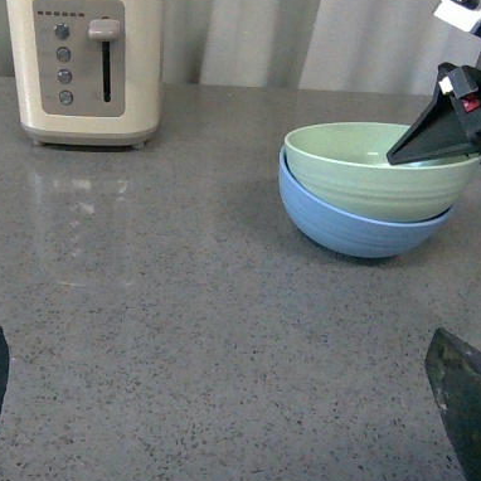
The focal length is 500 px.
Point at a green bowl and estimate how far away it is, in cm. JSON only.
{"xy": [380, 192], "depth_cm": 34.2}
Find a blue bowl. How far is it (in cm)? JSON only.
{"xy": [349, 233], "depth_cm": 36.0}
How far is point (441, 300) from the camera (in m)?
0.352
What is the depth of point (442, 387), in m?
0.096
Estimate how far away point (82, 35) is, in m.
0.467
